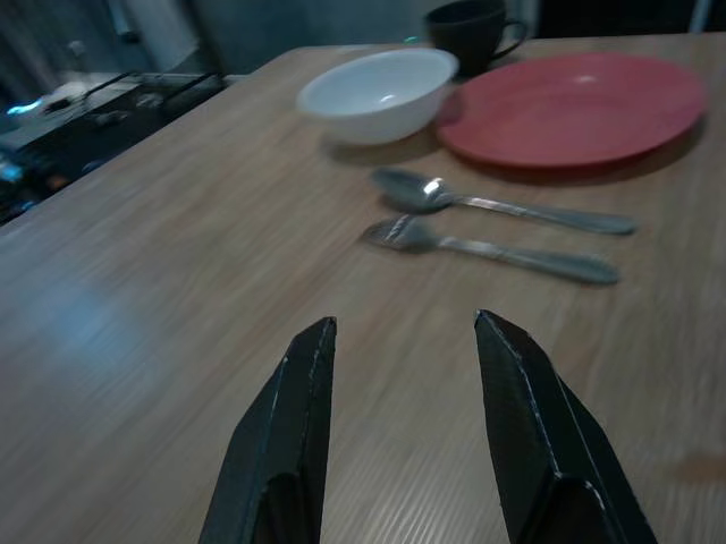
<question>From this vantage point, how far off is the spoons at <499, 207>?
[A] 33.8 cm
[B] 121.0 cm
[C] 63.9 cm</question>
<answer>A</answer>
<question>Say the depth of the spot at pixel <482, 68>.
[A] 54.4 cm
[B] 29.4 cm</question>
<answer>A</answer>
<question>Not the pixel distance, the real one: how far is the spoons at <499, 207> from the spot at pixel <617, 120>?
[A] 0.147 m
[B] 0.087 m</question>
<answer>A</answer>
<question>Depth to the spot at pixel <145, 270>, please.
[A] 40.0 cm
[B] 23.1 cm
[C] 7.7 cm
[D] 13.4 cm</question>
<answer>A</answer>
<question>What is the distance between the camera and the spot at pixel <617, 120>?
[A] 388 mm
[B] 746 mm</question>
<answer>A</answer>
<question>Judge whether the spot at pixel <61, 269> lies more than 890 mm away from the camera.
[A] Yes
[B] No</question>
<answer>B</answer>
